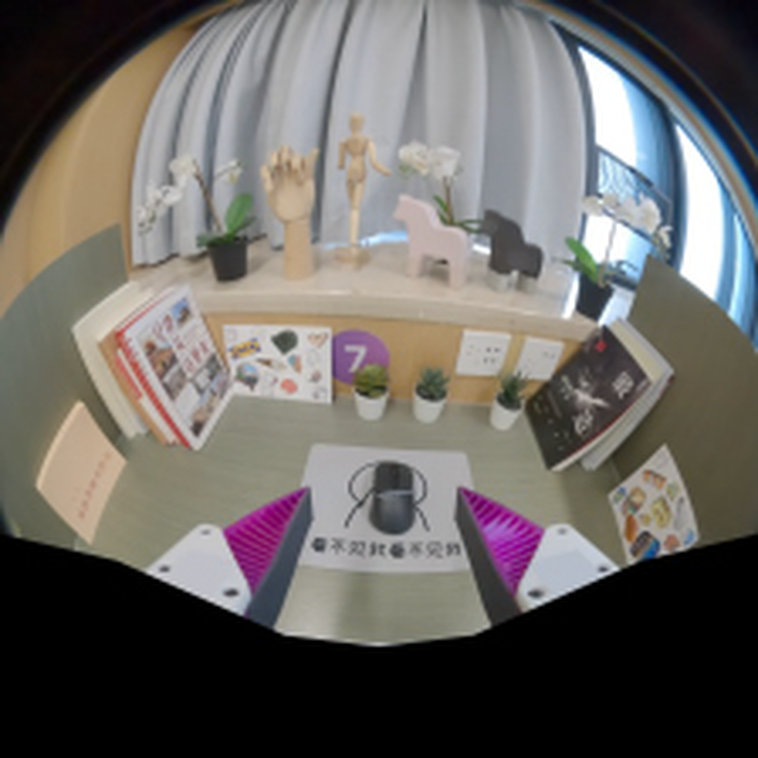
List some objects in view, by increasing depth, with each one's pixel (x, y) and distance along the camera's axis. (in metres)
1. white printed mat: [340, 536], 0.346 m
2. black computer mouse: [394, 502], 0.353 m
3. red and white book: [167, 346], 0.373 m
4. wooden hand model: [285, 177], 0.379 m
5. black book: [600, 380], 0.396 m
6. wooden mannequin figure: [357, 143], 0.413 m
7. white potted orchid: [444, 164], 0.426 m
8. white potted orchid: [228, 248], 0.443 m
9. black horse figurine: [509, 252], 0.448 m
10. pink horse figurine: [428, 235], 0.455 m
11. small potted succulent: [370, 380], 0.481 m
12. small potted succulent: [431, 387], 0.486 m
13. small potted succulent: [505, 407], 0.505 m
14. white sticker sheet: [265, 360], 0.511 m

